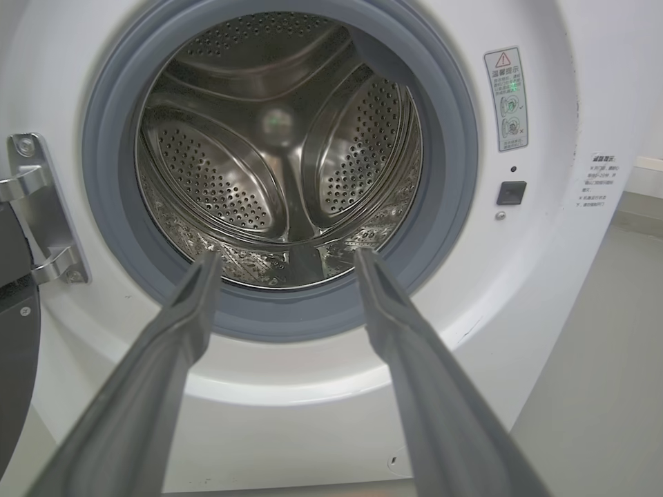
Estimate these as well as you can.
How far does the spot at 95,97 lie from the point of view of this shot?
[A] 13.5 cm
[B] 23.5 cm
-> B
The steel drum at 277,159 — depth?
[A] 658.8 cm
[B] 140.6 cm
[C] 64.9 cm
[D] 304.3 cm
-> C
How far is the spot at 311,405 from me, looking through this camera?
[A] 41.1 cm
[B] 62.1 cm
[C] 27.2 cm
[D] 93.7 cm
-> A
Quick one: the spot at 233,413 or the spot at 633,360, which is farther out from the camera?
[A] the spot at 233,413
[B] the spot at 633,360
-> B
